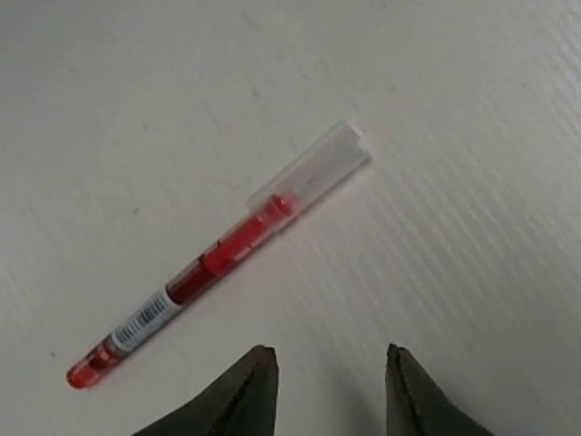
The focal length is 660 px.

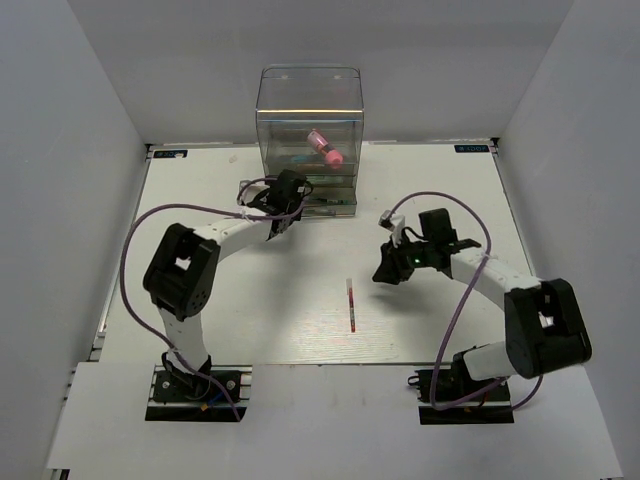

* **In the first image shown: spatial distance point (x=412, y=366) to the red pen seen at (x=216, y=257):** 107 millimetres.
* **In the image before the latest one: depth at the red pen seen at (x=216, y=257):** 221 millimetres.
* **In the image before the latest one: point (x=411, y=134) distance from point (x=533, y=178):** 39 millimetres.
